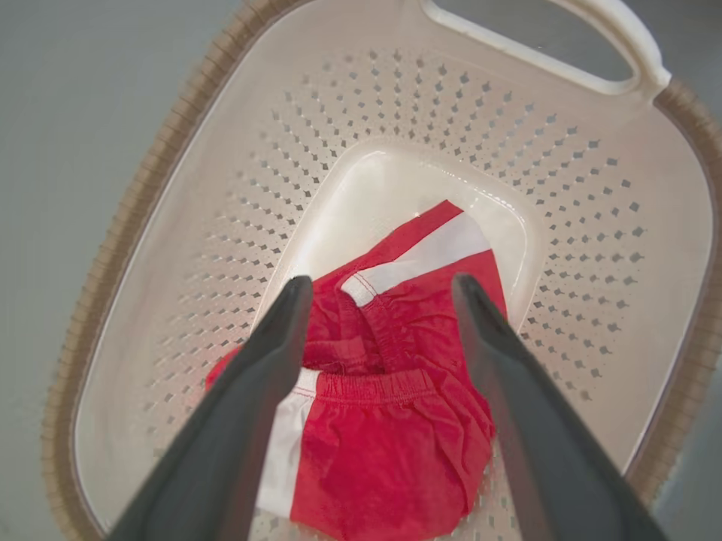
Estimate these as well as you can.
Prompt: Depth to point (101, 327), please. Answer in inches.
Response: 7.4 in

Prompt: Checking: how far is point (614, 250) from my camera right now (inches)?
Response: 6.7 in

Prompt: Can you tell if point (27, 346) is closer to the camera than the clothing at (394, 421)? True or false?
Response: False

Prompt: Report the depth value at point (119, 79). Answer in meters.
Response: 0.336 m

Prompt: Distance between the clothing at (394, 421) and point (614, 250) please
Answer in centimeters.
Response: 14.2 cm

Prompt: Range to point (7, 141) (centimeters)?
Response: 35.4 cm

